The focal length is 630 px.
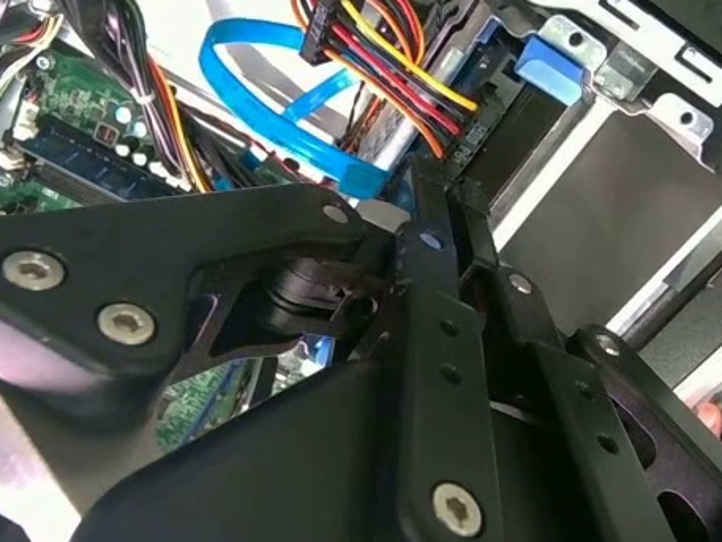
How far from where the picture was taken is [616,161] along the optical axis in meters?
0.256

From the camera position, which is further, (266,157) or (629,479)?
(266,157)

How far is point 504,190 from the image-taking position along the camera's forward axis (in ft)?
0.566

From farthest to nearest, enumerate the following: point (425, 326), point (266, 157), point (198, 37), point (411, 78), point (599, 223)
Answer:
1. point (198, 37)
2. point (266, 157)
3. point (599, 223)
4. point (411, 78)
5. point (425, 326)

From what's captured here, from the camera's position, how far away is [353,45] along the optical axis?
0.158 m

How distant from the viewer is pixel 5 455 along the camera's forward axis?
71mm

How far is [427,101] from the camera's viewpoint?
0.519ft

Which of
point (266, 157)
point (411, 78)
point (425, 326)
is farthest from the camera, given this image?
point (266, 157)

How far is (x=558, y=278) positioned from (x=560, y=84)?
127 millimetres

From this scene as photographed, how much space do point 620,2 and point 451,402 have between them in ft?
0.335

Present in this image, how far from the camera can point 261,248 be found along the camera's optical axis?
94 mm

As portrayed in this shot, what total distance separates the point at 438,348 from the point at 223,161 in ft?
0.674

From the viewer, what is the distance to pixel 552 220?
29.3cm

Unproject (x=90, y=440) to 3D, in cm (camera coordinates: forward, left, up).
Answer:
(7.1, 2.9, -1.8)

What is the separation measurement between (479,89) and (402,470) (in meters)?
0.117

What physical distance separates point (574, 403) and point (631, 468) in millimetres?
12

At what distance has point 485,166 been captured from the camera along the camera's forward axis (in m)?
0.169

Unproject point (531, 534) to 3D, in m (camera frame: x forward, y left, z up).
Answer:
(0.073, -0.020, -0.031)

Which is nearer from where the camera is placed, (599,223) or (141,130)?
(599,223)

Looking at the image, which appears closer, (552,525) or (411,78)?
(552,525)

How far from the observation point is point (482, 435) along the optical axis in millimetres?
74

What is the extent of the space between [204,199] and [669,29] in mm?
107

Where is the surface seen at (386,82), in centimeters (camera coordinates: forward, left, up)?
(15.9, -0.7, 4.8)
